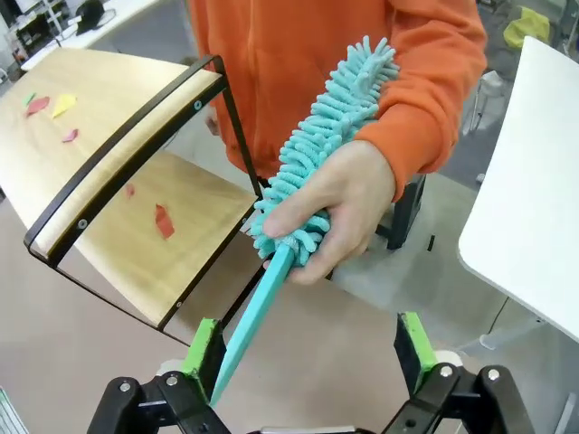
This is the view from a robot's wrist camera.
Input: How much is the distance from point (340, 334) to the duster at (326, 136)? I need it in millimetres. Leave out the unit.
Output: 318
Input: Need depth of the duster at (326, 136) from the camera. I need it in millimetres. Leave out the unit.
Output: 259
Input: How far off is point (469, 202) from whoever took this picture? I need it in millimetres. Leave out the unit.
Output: 1535
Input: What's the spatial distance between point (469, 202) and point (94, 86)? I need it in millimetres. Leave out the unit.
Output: 1709
